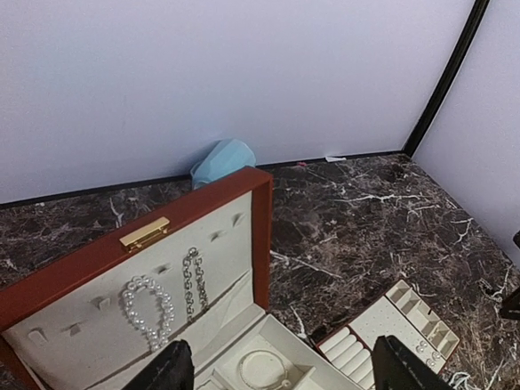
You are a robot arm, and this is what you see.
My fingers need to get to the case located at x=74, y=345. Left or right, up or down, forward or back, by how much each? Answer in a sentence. The TCP reaches the case located at x=74, y=345 after a tool-frame translation of 0.136 metres left, 0.066 metres down and 0.035 metres forward.
